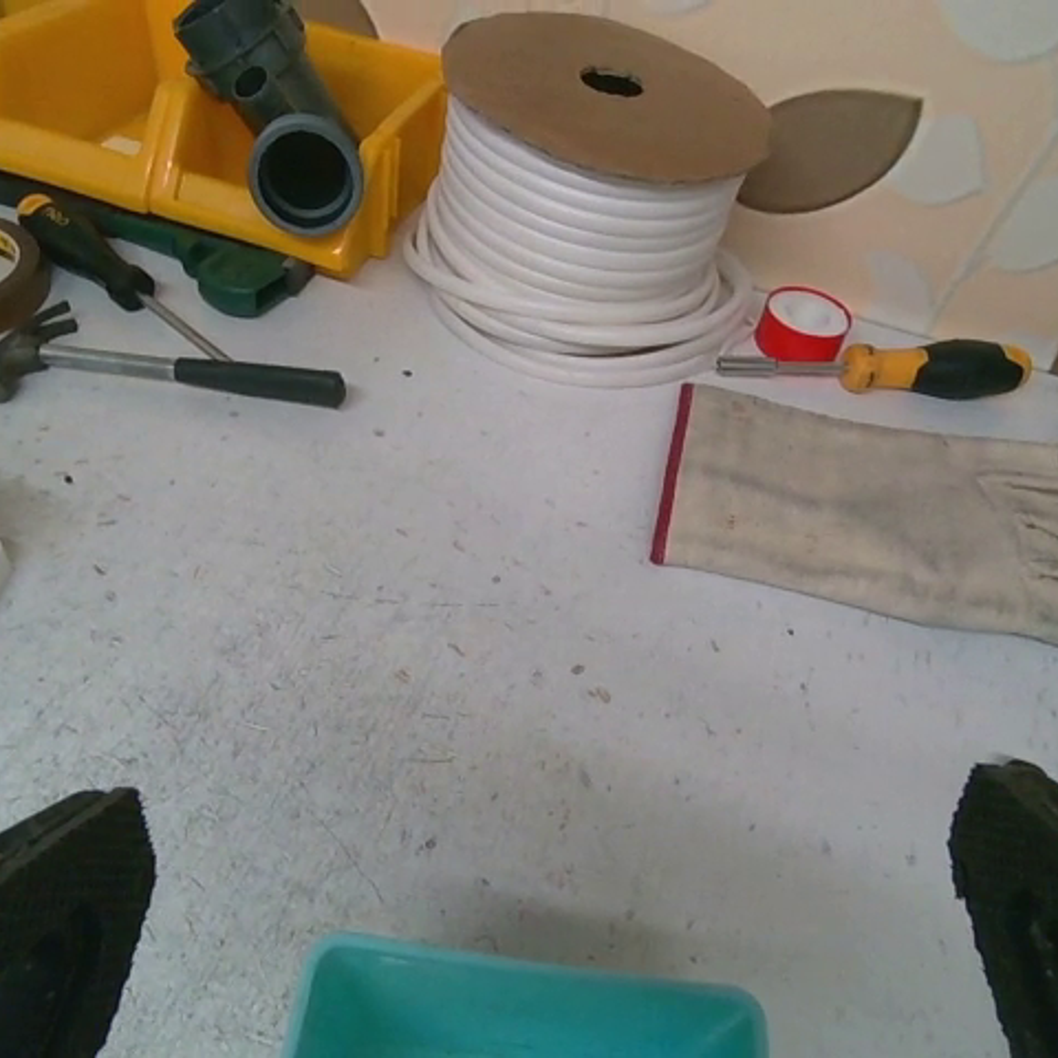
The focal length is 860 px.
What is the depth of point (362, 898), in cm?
27.0
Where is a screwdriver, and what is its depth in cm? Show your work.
Position in the image: (964, 369)
Endpoints: (717, 370), (1030, 370)
Size in the image = 1030 - 717 = 313 px
Actual size ≈ 18.1 cm
Distance from the camera = focal length * actual size / size in the image = 860 * 18.1 / 313 = 49.7 cm
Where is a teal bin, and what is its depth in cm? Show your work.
Position in the image: (375, 997)
Endpoints: (298, 996), (752, 996)
Size in the image = 752 - 298 = 454 px
Actual size ≈ 10.4 cm
Distance from the camera = focal length * actual size / size in the image = 860 * 10.4 / 454 = 19.7 cm
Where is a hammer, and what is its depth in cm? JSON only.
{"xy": [29, 351], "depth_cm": 40.4}
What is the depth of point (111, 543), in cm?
34.9
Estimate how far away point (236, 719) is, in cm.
30.5
